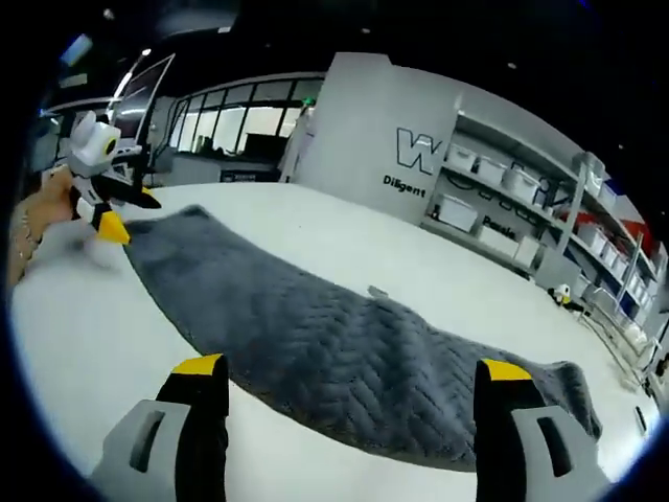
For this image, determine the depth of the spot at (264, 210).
around 1.7 ft
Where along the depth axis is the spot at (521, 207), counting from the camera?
around 6.4 ft
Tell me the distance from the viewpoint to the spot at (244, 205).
around 1.7 ft
